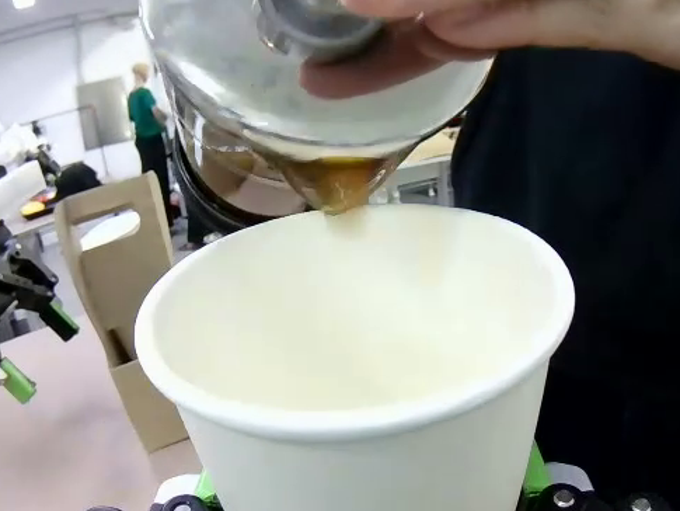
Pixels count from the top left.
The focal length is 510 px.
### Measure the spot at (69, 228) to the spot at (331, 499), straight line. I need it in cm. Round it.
42cm

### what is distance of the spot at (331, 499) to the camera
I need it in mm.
70mm

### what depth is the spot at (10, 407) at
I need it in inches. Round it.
20in

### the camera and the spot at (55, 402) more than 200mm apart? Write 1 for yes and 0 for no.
1

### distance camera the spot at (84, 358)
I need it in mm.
605mm

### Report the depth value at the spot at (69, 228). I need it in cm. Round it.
41cm

